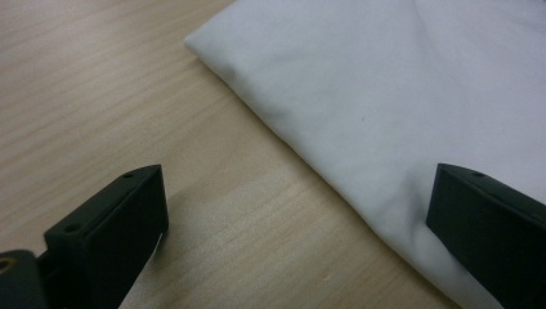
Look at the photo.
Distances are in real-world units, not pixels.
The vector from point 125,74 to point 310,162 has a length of 0.095 meters.
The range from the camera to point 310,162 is 0.112 meters.
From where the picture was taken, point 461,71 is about 0.135 meters away.
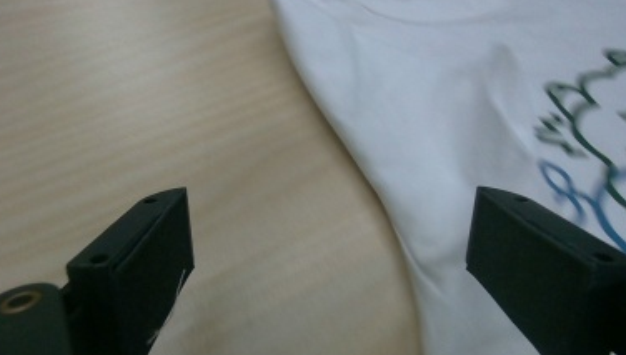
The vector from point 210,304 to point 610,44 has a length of 0.247 meters.
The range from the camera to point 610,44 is 0.206 meters.
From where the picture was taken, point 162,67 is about 0.177 meters away.
